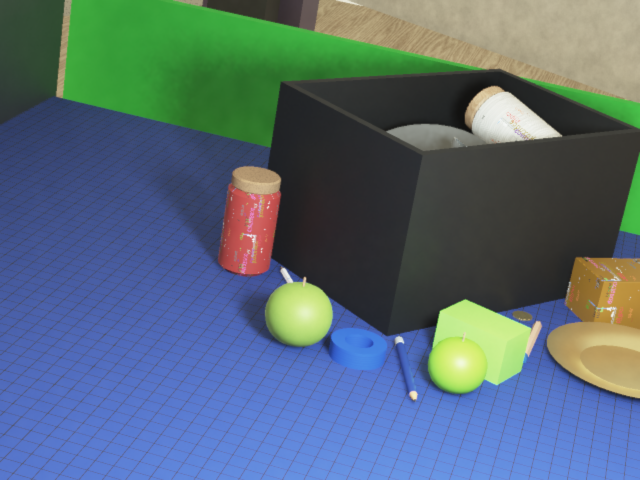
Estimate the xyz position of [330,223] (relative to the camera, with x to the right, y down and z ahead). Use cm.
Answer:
(1.2, -1.9, 162.3)

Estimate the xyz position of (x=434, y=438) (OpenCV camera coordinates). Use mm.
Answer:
(114, 197, 1369)

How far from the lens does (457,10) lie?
5855 mm

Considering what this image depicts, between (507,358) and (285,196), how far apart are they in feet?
1.180

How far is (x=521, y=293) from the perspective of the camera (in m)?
1.693

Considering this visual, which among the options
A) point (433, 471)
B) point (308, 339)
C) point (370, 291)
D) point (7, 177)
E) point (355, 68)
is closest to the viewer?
point (433, 471)

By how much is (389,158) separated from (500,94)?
0.261 metres

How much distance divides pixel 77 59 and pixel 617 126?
0.939 meters

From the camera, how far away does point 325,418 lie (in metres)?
1.371

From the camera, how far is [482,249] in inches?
63.48

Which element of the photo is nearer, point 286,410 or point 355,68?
point 286,410

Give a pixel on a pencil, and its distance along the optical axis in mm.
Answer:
[532,339], 1600 mm

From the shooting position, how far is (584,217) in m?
1.712

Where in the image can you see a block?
(488, 335)

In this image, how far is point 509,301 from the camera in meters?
1.685

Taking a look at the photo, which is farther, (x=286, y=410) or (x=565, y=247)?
(x=565, y=247)

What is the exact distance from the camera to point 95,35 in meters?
2.229

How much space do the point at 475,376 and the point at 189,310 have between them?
335mm

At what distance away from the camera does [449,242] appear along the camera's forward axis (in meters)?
1.570
